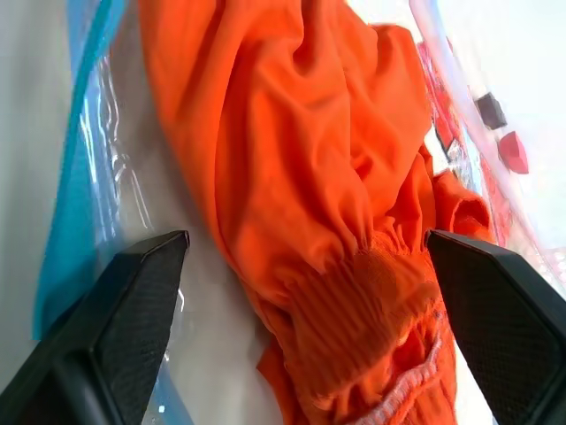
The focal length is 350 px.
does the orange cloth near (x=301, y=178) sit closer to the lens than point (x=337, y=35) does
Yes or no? Yes
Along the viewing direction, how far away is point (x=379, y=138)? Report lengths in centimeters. 13.5 cm
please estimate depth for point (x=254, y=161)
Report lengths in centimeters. 9.4 cm
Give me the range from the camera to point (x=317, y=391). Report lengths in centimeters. 9.4 cm
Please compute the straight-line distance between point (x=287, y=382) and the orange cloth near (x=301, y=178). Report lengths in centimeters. 6.3 cm
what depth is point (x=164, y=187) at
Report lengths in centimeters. 9.9 cm
